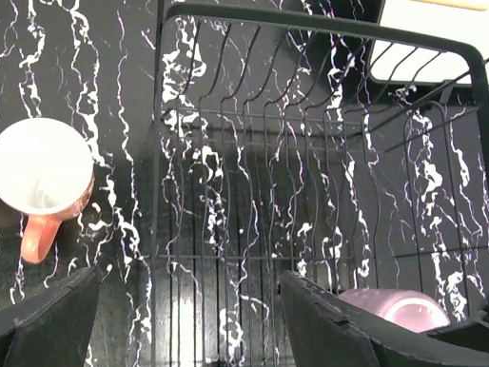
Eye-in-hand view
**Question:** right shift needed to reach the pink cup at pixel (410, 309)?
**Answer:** Yep.

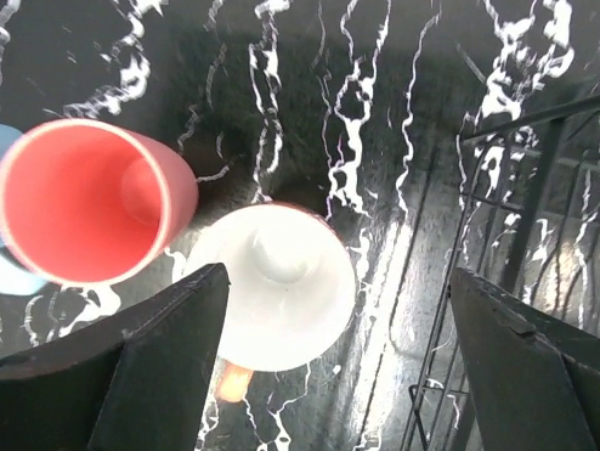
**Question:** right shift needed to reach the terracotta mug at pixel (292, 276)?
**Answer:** Nope.

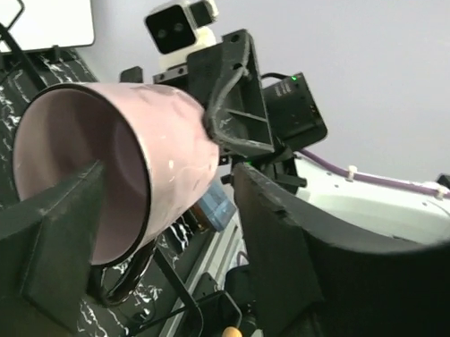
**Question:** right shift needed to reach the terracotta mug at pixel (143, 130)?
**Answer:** Nope.

